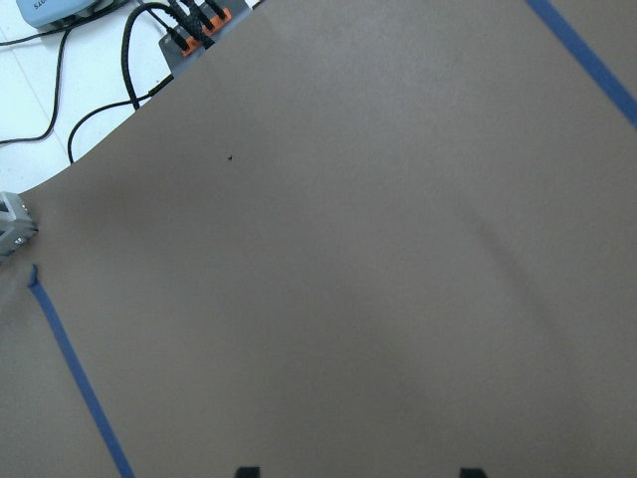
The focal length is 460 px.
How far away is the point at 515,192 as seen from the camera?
0.276 metres

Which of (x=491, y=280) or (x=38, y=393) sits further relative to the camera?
(x=38, y=393)

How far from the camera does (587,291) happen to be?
0.261 meters

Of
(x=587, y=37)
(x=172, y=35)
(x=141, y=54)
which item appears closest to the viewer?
(x=587, y=37)

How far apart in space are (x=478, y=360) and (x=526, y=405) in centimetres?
3.5

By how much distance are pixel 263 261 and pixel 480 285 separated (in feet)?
0.460

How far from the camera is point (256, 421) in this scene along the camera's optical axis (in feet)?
0.997

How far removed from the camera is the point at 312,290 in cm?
30.2

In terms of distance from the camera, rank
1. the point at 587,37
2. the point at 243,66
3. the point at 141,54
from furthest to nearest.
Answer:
the point at 141,54, the point at 243,66, the point at 587,37

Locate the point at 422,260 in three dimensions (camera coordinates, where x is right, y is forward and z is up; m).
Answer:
(0.064, 0.286, -0.014)

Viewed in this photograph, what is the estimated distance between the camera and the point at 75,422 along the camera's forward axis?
34.0 cm

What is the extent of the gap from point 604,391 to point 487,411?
6.4 centimetres

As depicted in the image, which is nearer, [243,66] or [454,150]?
[454,150]

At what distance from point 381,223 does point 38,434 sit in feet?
0.995

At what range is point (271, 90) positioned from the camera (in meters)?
0.324

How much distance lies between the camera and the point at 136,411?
12.90 inches

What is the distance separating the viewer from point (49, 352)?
35.1cm

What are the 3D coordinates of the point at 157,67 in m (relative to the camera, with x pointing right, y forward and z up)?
(-0.164, 0.465, 0.172)

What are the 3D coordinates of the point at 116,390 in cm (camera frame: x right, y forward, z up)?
(-14.7, 33.4, -11.1)

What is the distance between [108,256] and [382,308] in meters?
0.208

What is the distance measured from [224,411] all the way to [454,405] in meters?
0.150

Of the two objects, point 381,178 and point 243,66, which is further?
point 243,66

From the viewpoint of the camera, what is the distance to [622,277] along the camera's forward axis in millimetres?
257
